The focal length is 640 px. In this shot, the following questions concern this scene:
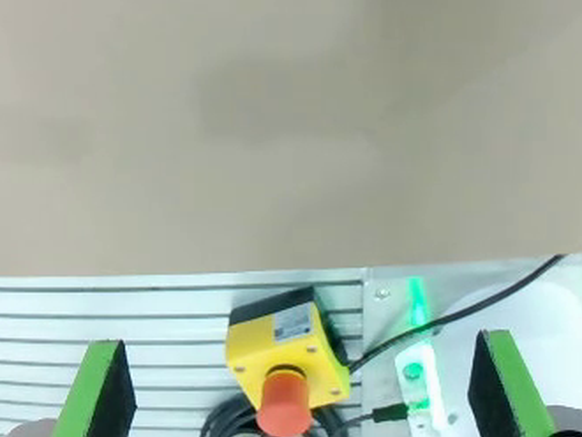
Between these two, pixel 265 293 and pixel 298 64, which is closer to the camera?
pixel 298 64

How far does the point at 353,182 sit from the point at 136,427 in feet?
1.418

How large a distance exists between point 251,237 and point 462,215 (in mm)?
100

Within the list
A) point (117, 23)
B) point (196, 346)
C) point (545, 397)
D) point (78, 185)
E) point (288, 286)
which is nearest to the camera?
point (117, 23)

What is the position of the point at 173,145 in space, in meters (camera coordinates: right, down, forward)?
(-0.051, -0.031, 0.272)

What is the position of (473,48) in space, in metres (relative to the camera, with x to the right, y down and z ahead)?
(0.074, -0.068, 0.246)

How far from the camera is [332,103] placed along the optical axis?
260 millimetres

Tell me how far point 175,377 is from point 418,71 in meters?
0.398

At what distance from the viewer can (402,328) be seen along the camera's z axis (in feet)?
1.624

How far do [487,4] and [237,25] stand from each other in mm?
99

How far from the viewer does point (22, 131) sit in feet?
0.879

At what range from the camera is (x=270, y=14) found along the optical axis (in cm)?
23.9

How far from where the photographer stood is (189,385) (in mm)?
563

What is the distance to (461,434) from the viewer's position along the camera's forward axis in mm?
425

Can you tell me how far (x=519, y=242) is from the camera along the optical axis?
0.993 ft

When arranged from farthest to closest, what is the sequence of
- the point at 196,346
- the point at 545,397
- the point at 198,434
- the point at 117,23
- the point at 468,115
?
the point at 198,434
the point at 196,346
the point at 545,397
the point at 468,115
the point at 117,23

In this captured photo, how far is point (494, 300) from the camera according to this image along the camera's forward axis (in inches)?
17.93

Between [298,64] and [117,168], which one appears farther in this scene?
[117,168]

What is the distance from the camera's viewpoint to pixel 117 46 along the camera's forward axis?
246 mm

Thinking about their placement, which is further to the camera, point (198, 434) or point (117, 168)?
point (198, 434)

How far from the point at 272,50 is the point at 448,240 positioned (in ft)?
0.412

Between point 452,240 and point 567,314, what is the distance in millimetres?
218

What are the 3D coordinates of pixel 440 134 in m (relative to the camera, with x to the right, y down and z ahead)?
(0.064, -0.035, 0.269)
